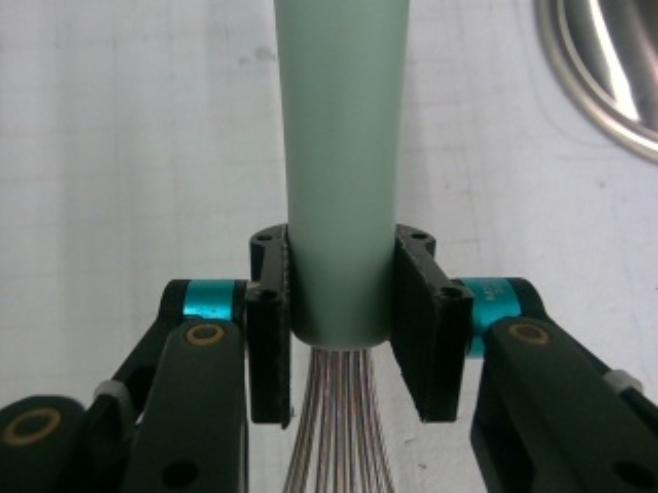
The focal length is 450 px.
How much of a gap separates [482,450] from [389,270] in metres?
0.037

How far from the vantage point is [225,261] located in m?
0.173

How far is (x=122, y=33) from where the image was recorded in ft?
0.595

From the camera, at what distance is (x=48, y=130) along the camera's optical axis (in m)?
0.173

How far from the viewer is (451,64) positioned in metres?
0.194

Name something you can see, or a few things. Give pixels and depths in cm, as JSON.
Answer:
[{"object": "round green handle", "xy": [340, 206], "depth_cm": 8.7}]

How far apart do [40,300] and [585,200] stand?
0.221 metres

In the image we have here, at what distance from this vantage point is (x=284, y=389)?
0.262 ft

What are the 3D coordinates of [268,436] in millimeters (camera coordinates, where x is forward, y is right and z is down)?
(165, -23, 71)

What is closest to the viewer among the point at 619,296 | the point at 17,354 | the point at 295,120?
the point at 295,120

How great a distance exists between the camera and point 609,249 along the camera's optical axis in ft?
0.620

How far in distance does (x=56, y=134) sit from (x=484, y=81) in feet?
0.588

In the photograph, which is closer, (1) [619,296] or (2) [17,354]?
(2) [17,354]

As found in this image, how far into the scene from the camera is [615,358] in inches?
7.20

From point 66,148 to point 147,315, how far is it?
7.6cm

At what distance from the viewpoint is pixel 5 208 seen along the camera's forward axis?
0.167 meters

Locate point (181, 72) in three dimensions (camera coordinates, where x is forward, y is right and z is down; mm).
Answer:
(182, -62, -73)

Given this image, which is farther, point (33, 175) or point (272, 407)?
point (33, 175)
